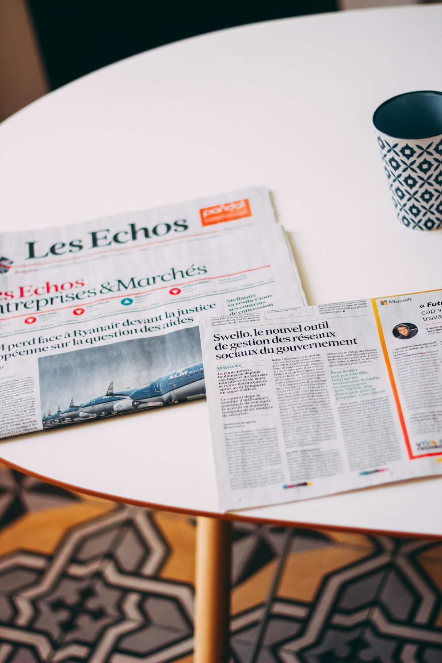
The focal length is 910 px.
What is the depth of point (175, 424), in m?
0.79
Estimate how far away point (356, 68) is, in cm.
112.1
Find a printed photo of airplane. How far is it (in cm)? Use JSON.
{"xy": [135, 397], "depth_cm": 81.1}
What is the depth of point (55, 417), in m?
0.81
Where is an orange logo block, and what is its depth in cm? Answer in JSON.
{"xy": [225, 212], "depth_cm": 96.6}
